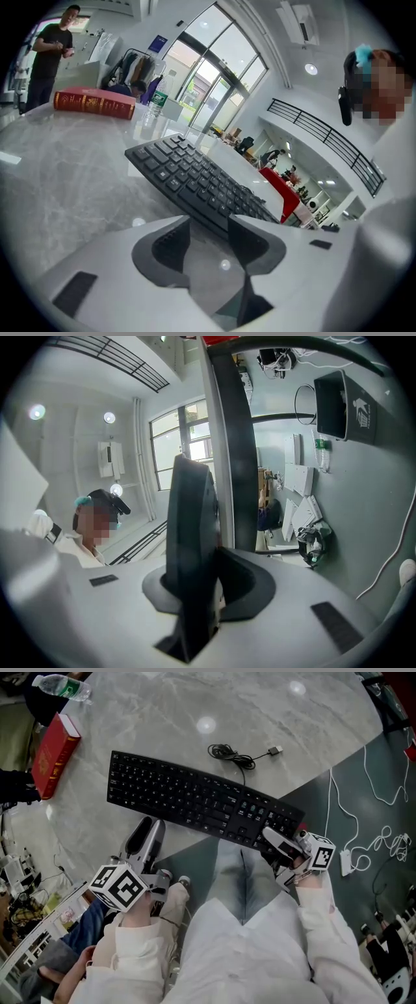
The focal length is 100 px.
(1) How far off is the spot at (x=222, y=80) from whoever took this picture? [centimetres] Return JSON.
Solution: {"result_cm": 280}
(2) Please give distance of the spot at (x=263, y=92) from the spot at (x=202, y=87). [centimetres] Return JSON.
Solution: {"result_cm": 277}
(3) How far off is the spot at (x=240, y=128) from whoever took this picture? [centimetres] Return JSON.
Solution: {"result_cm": 419}
